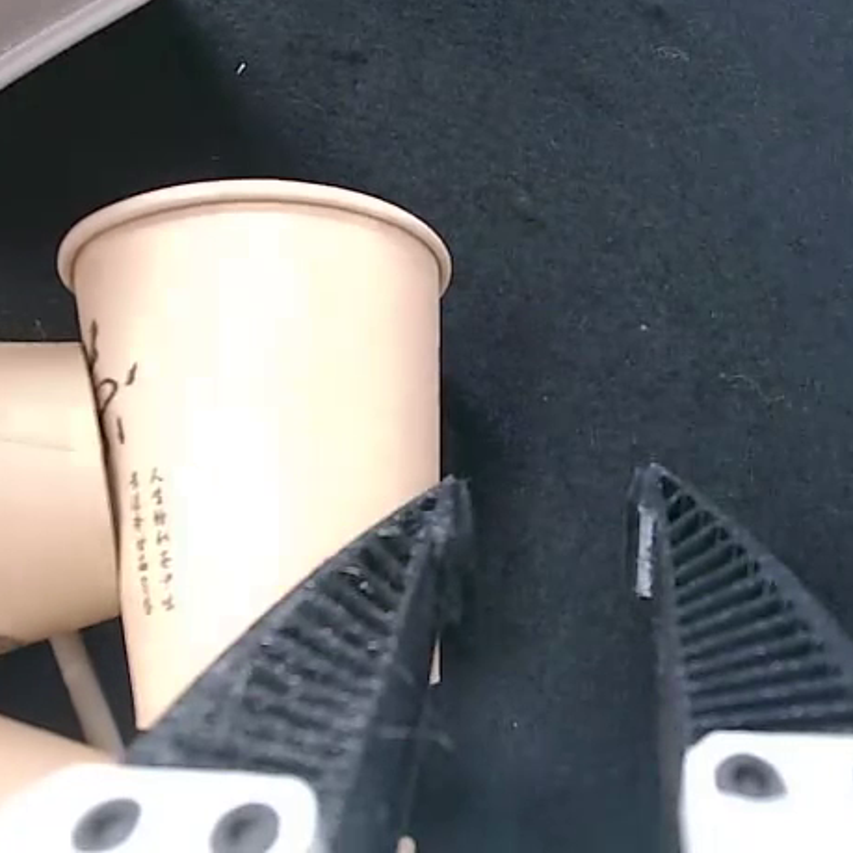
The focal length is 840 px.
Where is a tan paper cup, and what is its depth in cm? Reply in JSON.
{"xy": [32, 519], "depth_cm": 14.2}
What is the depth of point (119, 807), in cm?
7.5
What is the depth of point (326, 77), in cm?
23.8
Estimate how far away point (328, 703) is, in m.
0.091
